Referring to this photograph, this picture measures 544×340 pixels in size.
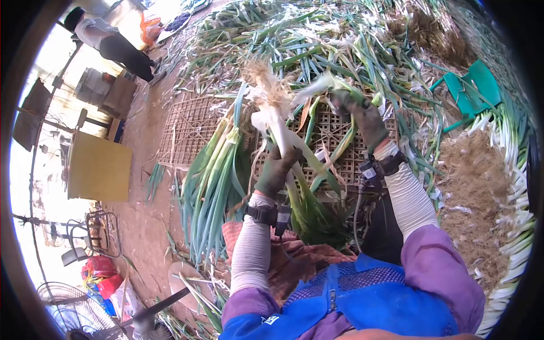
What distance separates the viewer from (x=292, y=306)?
0.773 ft

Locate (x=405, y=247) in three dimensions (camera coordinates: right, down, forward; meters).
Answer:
(0.253, 0.142, 0.246)

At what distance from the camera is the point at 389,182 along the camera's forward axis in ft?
1.01

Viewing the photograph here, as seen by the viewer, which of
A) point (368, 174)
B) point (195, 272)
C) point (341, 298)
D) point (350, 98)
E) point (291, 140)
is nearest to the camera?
point (341, 298)

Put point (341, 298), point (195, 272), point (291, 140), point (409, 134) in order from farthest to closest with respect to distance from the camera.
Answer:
point (195, 272) → point (409, 134) → point (291, 140) → point (341, 298)

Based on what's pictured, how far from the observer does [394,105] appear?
71.6 cm

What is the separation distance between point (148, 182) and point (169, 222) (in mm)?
401

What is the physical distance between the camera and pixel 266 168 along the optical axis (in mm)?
394

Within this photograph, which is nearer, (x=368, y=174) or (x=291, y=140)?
(x=368, y=174)

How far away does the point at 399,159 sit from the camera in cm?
28.4

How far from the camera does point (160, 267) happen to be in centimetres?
104.9

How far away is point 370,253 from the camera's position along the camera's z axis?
398 millimetres

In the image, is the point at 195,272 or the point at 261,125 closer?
the point at 261,125

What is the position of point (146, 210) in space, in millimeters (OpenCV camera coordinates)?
(-1077, 301, 1137)

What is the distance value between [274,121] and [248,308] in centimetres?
34.4

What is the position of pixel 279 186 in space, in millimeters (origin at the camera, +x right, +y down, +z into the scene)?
(8, 28, 396)

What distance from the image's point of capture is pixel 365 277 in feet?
0.81

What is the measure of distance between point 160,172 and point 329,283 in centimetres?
131.3

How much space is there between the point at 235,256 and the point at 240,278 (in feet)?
0.18

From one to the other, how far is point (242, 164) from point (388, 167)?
581 millimetres

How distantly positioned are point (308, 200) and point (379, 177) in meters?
0.24

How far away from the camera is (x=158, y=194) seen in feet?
3.69

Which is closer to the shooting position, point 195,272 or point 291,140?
point 291,140
